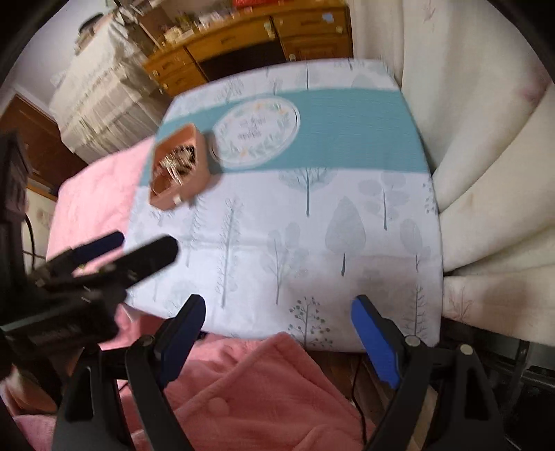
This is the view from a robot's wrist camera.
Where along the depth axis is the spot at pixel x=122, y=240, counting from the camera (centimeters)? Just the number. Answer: 17.3
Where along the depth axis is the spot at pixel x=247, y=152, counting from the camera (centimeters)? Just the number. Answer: 38.9
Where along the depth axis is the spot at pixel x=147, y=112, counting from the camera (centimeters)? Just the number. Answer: 107.4
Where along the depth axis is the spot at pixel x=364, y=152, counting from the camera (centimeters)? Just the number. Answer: 32.2
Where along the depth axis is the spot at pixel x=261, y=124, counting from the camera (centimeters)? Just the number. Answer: 39.9
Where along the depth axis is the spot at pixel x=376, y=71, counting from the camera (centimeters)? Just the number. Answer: 36.2
